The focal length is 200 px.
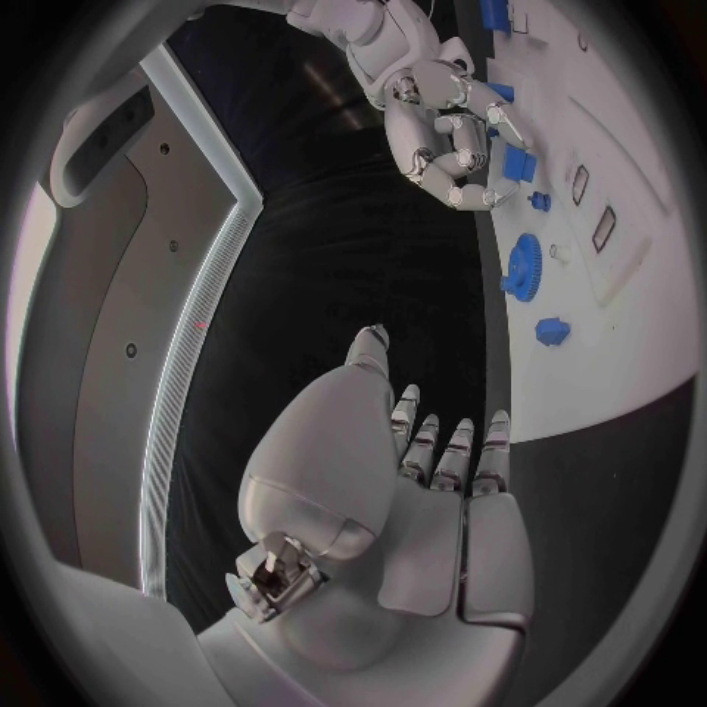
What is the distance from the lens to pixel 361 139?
1.009 meters

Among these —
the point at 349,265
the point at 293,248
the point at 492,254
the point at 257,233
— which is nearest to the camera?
the point at 492,254

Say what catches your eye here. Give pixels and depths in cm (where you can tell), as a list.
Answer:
- gear [522,267]: 15.4 cm
- blue block [514,161]

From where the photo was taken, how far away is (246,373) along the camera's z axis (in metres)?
0.836

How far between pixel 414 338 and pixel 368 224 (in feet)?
1.801

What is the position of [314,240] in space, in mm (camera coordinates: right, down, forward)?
(-235, -483, 991)

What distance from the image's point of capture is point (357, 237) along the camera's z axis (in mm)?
882

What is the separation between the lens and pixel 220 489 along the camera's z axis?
682 mm

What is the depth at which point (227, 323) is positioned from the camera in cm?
103.5

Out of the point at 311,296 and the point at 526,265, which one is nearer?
the point at 526,265

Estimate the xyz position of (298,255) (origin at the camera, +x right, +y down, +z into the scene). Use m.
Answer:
(-0.323, -0.422, 0.997)

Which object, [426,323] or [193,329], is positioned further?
[193,329]

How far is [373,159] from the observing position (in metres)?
1.084

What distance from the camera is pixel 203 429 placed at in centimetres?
83.1

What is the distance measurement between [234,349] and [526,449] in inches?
44.35

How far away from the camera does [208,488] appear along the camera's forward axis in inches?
27.73

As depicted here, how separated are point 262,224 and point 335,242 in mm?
838

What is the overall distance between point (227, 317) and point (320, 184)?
3.170 feet
